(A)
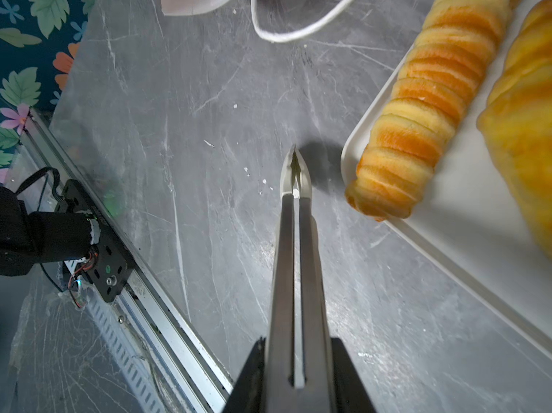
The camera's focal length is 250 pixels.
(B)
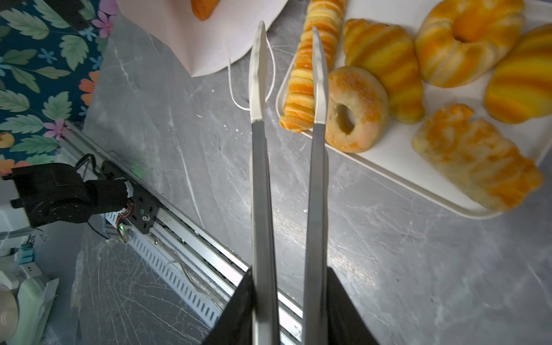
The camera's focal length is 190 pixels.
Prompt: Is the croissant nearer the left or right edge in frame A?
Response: Right.

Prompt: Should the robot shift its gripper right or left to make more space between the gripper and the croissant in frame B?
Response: Left.

